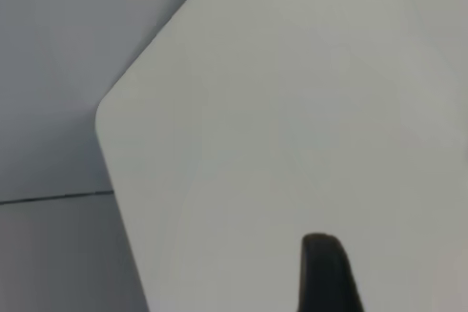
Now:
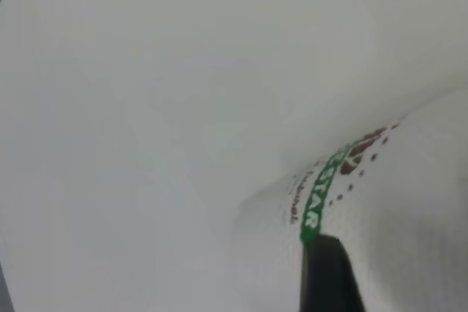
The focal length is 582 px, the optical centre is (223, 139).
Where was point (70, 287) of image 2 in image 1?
[223, 263]
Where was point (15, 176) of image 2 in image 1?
[166, 171]
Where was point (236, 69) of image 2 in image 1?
[428, 60]
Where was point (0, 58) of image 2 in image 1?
[160, 71]
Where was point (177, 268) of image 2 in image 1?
[353, 229]
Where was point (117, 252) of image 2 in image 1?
[284, 224]
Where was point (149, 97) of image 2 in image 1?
[331, 90]
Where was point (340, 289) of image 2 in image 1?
on the gripper
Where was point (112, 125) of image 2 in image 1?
[288, 116]
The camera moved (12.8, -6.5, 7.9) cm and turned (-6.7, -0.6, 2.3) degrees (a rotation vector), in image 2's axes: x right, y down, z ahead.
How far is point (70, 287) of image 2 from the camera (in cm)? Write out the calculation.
Match in image 1: (223, 263)
Lens distortion: small
Without the rotation = (223, 263) rotated by (6.7, 0.6, -2.3) degrees = (233, 193)
Disparity in x = 233 - 70 = 163 px
Pixels from centre = 233 - 223 = 10 px
Depth = (focal length * move right - pixels from centre * move ahead) / disparity = (582 * 12.8 - 10 * 7.9) / 163 = (7449.6 - 79) / 163 = 7370.6 / 163 = 45.2 cm
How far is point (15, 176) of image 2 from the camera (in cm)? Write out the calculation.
Match in image 1: (166, 171)
Lens distortion: small
Without the rotation = (166, 171) rotated by (6.7, 0.6, -2.3) degrees = (172, 105)
Disparity in x = 172 - 15 = 157 px
Pixels from centre = 172 - 223 = -51 px
Depth = (focal length * move right - pixels from centre * move ahead) / disparity = (582 * 12.8 - (-51) * 7.9) / 157 = (7449.6 - (-402.9)) / 157 = 7852.5 / 157 = 50.0 cm
